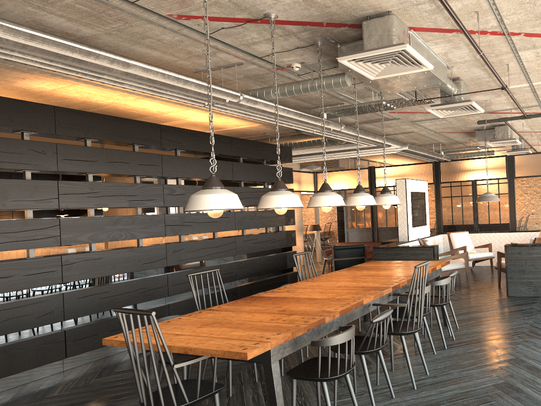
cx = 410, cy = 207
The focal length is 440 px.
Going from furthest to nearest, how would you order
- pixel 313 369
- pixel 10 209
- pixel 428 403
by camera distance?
pixel 10 209 > pixel 428 403 > pixel 313 369

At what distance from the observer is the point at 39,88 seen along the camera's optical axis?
16.6 feet

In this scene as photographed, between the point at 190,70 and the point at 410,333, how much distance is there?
361cm

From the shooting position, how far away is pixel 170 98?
438 centimetres

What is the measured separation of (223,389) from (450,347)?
223cm

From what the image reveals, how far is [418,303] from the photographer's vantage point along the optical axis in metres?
3.76

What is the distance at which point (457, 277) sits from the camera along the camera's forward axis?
30.1ft

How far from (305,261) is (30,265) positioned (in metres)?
9.52

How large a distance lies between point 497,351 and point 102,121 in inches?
198

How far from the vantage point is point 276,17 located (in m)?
3.50

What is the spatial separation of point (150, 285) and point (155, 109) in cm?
255

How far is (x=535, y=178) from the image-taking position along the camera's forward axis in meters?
15.6

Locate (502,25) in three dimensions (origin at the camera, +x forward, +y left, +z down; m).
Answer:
(3.93, -0.82, -1.63)

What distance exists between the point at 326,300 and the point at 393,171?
8.99 meters

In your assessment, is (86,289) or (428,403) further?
(86,289)

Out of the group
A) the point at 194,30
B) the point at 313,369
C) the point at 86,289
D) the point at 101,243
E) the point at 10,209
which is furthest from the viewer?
the point at 101,243

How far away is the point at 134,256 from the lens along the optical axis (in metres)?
5.25

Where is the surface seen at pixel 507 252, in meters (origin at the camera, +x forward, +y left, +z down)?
(7.10, -1.58, 0.74)

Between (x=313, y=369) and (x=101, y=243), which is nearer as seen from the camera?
(x=313, y=369)

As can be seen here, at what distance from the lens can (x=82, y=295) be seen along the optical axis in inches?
185

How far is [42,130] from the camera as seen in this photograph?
4.41 m

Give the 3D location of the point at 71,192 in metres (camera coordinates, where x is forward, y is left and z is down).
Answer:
(4.64, 3.58, -0.16)

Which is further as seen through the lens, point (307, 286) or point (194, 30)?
point (307, 286)
